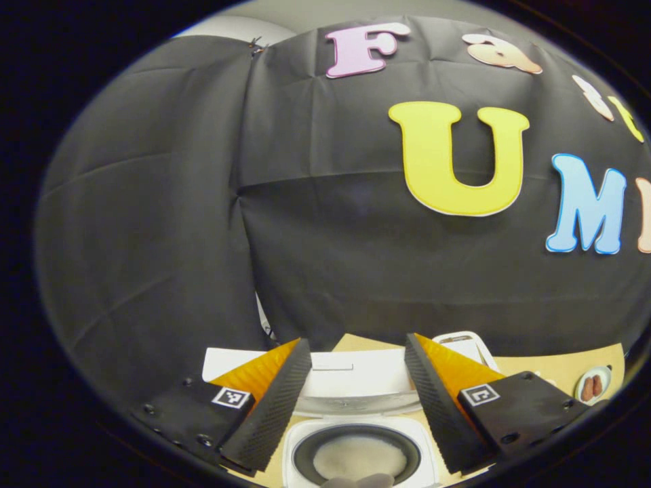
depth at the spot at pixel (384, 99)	0.43 meters
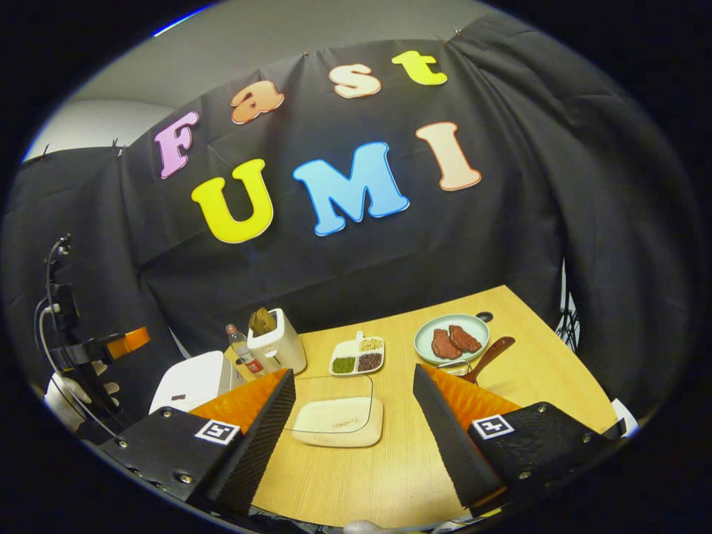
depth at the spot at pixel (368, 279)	0.88 meters
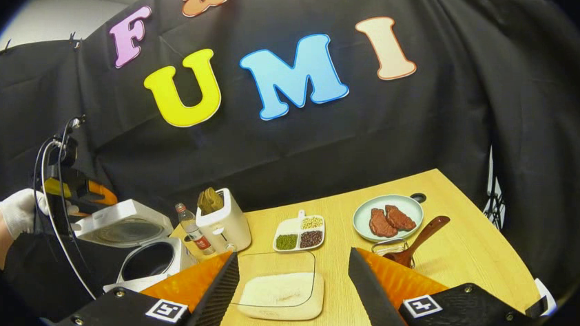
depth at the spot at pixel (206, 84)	0.77 meters
